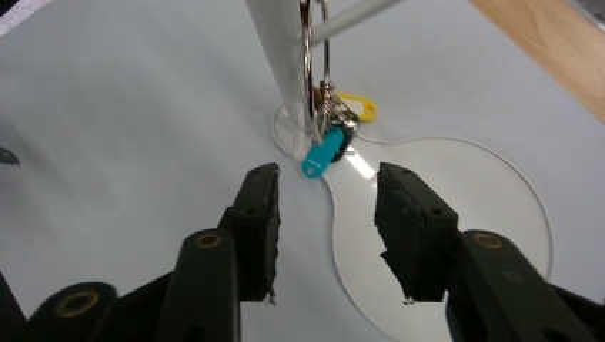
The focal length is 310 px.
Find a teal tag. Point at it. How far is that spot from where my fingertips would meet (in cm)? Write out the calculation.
Where the fingertips would meet: pixel (326, 188), depth ≈ 11.2 cm
Teal tag: pixel (321, 153), depth ≈ 25.8 cm
Ahead = object depth - fingertip depth = 25.8 - 11.2 = 14.6 cm
Right of the fingertips ≈ 0.8 cm
Down from the fingertips ≈ -2.1 cm
Total distance = √(ahead² + right² + down²) = √(14.6² + 0.8² + (-2.1)²) = 14.8 cm
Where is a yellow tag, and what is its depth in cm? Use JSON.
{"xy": [360, 103], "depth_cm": 27.8}
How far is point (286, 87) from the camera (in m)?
0.179
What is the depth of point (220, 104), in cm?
29.6
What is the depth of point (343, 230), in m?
0.256
